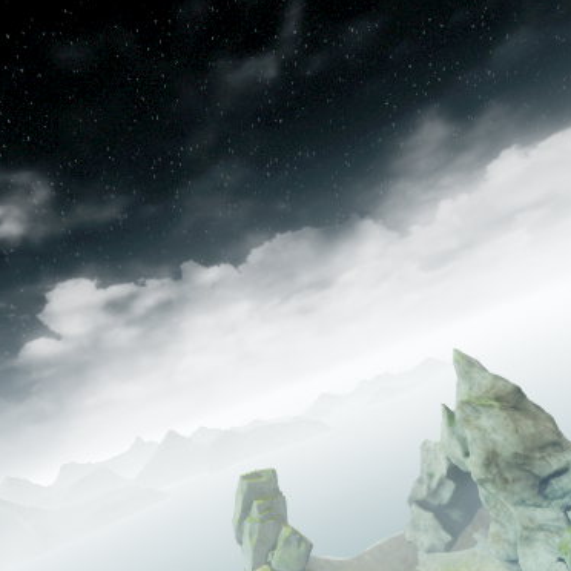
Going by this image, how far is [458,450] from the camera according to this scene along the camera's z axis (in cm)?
7153

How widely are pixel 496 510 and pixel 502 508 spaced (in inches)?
44.5

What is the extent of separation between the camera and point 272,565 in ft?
235

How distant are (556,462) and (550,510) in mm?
6435

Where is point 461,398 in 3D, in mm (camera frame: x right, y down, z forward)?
(25031, 16834, 70666)

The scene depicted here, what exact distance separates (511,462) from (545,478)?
4408 mm

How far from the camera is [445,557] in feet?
244

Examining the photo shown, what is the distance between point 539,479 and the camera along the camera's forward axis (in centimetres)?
6313

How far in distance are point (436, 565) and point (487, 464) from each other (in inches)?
891

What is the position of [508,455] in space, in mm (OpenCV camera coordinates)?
(29080, 22761, 63950)

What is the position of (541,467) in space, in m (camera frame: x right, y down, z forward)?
(32.89, 24.08, 63.24)

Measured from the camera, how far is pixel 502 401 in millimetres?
67393

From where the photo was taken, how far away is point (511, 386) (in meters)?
68.0

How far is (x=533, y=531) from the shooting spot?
58.0m

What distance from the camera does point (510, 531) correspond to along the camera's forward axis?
6281 centimetres

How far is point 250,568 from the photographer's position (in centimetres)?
7308

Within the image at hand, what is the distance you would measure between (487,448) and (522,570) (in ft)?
47.9

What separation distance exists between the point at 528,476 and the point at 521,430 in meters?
5.97
